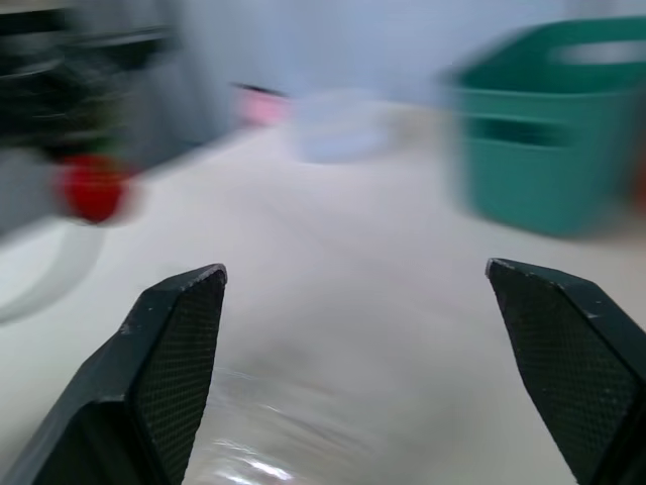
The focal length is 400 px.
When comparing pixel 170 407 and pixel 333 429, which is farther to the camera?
pixel 333 429

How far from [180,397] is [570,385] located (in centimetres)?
6.9

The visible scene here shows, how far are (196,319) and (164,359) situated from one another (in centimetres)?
1.5

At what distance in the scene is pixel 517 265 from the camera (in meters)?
0.091

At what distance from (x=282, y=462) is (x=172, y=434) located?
219 mm

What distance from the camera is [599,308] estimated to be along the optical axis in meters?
0.067

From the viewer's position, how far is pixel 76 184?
0.156 meters

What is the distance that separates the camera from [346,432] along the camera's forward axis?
0.855 ft

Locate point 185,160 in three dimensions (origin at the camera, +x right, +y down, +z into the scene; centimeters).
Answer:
(-25.3, -15.2, 72.5)

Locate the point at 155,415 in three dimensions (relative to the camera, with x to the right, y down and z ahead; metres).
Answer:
(-0.026, 0.027, 0.061)

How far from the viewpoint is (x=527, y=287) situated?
0.084 metres

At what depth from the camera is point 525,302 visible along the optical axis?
0.084 meters

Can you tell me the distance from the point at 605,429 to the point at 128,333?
7.7cm

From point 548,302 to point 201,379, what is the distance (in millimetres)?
70

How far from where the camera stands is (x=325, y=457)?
9.86 inches

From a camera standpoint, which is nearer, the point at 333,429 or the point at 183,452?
the point at 183,452

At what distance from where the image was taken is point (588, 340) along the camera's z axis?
0.064 meters

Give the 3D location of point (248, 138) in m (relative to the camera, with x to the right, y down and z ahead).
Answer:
(-0.142, -0.199, 0.760)

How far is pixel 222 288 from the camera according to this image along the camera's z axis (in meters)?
0.100

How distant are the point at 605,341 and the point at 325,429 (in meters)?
0.235
